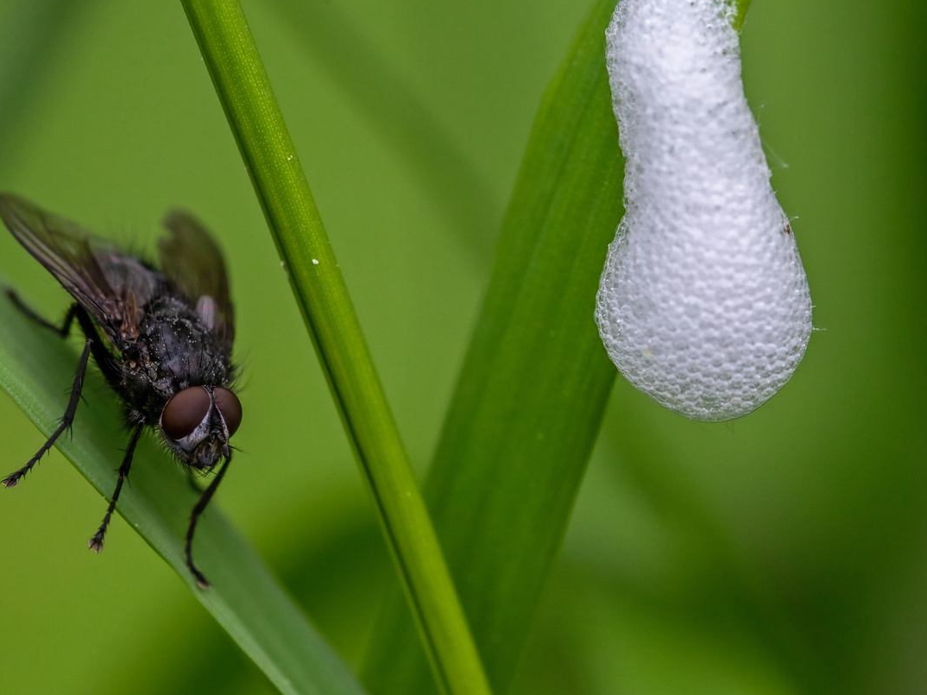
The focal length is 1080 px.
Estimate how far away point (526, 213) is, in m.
0.02
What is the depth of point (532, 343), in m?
0.02
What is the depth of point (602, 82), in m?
0.02
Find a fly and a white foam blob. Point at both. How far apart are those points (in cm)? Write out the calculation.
Fly: at (143, 339), depth: about 2.7 cm
White foam blob: at (694, 202), depth: about 2.2 cm
Difference in the image plane: about 1.3 cm
Depth difference = 2.7 - 2.2 = 0.5 cm
Straight-line distance = sqrt(difference in the image plane^2 + depth difference^2) = sqrt(1.3^2 + 0.5^2) = 1.4 cm
